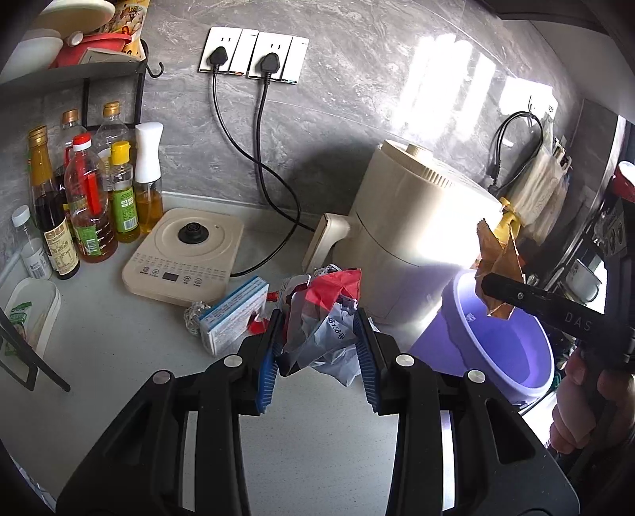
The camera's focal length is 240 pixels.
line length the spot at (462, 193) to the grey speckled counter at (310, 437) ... 333 millimetres.
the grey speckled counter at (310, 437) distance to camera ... 220 millimetres.
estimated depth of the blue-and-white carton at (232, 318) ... 262 millimetres.
